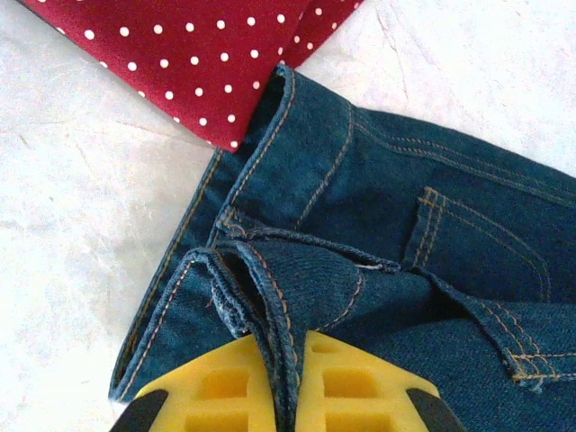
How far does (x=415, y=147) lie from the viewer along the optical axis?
8.08 inches

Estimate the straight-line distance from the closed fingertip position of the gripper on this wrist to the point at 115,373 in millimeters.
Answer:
118

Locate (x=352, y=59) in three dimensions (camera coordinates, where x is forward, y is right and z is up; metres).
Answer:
(0.191, 0.038, 0.086)

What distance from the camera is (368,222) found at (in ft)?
0.67

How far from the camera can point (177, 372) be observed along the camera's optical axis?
69 mm

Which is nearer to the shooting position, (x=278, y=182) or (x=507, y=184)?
(x=278, y=182)

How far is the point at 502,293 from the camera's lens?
0.24 meters

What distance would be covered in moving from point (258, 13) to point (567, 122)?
0.735 feet

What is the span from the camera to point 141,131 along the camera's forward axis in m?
0.17

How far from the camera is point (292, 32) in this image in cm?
16.1

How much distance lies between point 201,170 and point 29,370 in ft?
0.42

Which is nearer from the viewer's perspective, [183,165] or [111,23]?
[111,23]

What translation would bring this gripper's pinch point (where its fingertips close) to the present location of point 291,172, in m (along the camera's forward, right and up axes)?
(0.079, 0.003, 0.057)

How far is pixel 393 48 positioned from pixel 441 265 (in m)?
0.13

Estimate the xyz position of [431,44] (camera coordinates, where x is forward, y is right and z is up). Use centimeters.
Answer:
(20.3, 8.6, 10.0)

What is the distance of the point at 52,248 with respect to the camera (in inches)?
6.53

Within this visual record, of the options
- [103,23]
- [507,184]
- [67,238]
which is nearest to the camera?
[103,23]

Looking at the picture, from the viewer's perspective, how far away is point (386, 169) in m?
0.20

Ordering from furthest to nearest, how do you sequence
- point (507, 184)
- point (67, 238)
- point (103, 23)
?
point (507, 184) > point (67, 238) > point (103, 23)

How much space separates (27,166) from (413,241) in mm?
207

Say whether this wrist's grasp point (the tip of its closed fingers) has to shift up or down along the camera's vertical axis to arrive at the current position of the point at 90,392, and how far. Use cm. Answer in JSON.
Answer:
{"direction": "down", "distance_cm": 5.5}

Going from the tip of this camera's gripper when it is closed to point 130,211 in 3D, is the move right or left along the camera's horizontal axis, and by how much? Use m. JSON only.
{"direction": "left", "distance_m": 0.076}

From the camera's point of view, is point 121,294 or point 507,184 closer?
point 121,294

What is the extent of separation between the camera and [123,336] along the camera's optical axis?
0.18 m

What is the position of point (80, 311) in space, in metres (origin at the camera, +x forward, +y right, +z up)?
(0.173, -0.100, -0.047)
